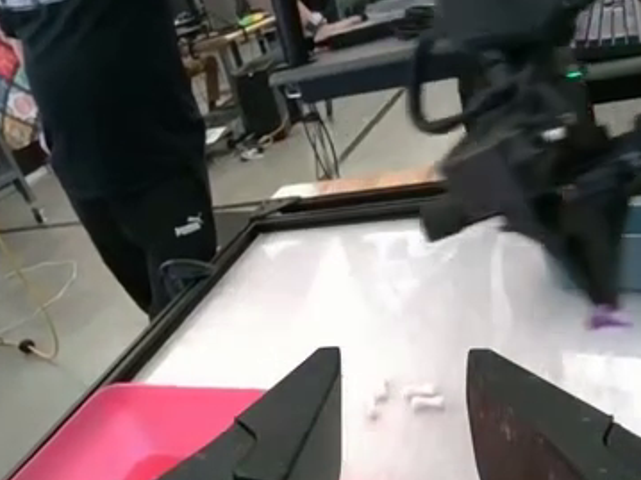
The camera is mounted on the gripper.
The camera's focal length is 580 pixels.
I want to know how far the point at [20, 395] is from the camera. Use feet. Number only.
7.5
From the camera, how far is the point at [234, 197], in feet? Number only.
12.0
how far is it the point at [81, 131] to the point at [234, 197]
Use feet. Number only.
8.0
